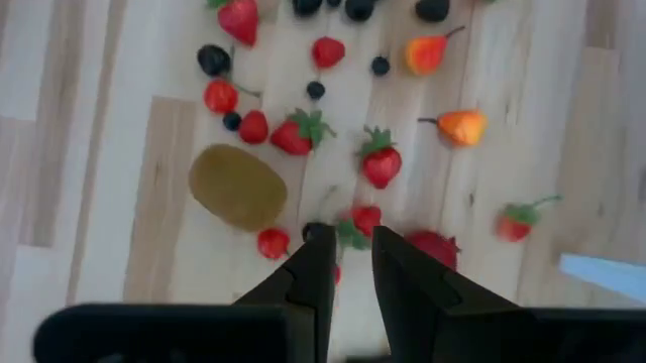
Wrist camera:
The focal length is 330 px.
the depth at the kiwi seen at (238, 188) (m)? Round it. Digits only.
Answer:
0.22
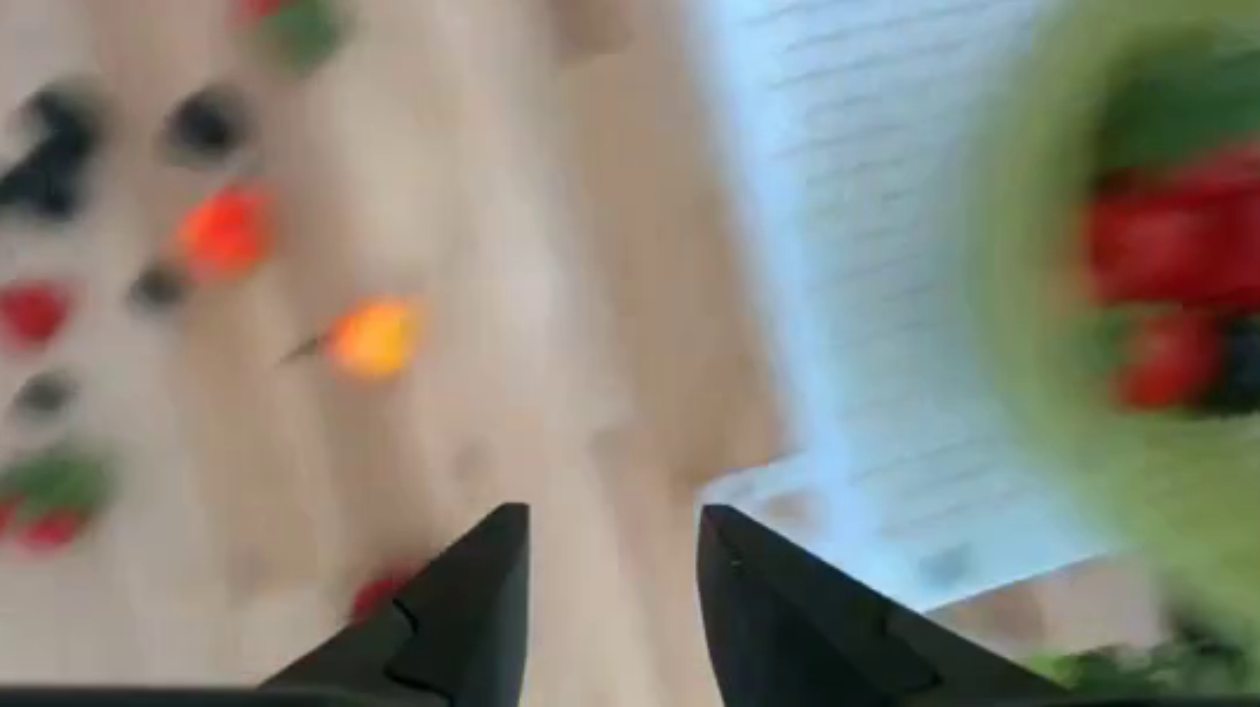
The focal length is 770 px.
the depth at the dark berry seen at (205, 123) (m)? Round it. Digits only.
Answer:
0.29
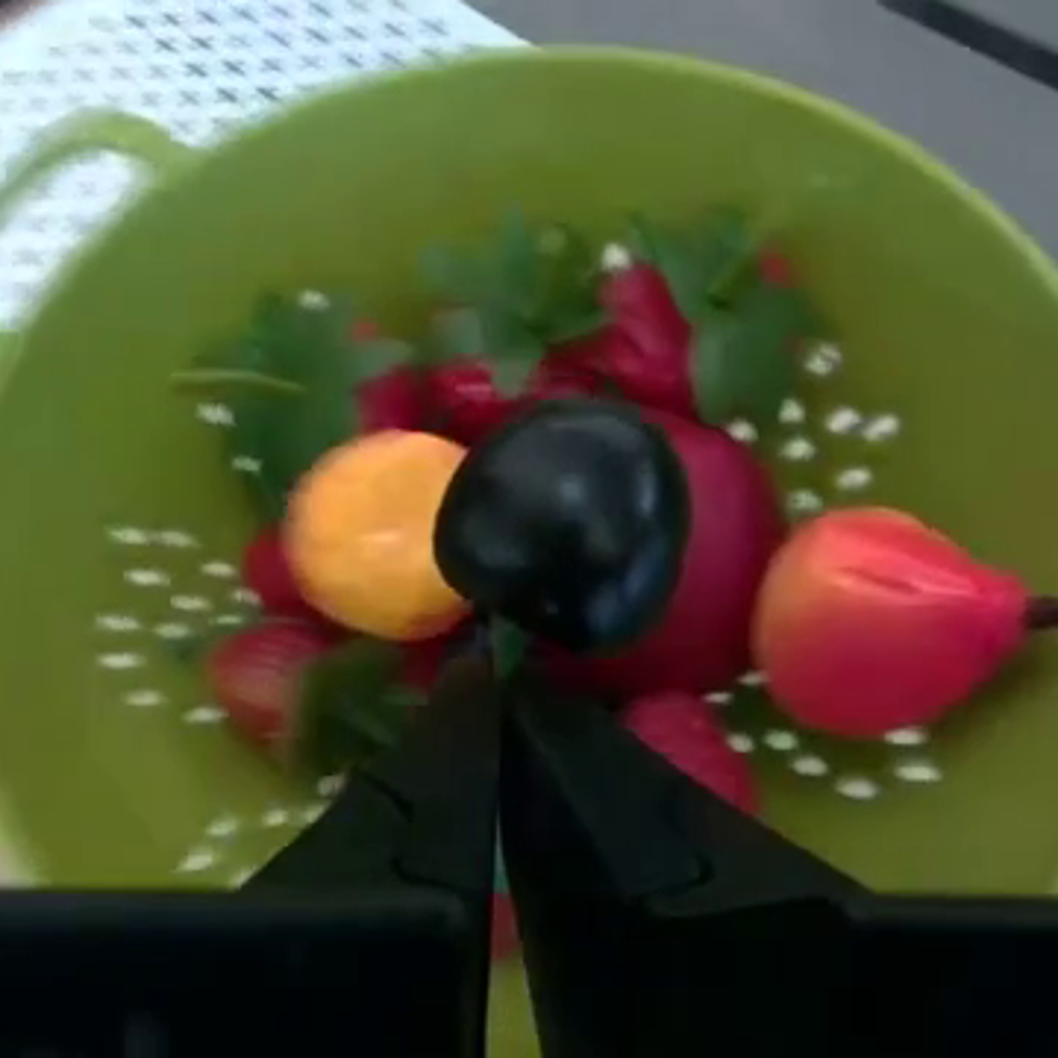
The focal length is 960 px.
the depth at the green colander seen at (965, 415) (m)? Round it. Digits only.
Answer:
0.13
